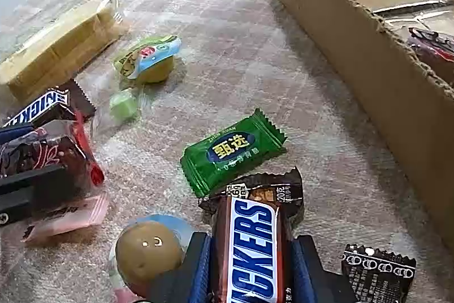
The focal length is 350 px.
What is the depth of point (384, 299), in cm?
10.2
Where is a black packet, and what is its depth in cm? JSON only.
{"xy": [376, 280], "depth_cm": 10.8}
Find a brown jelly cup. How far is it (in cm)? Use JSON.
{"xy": [147, 246], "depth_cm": 11.8}
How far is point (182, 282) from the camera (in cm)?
8.6
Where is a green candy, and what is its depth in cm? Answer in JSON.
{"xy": [232, 152], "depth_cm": 15.1}
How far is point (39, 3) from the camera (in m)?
0.321
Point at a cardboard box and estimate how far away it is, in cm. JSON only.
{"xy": [415, 115], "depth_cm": 10.4}
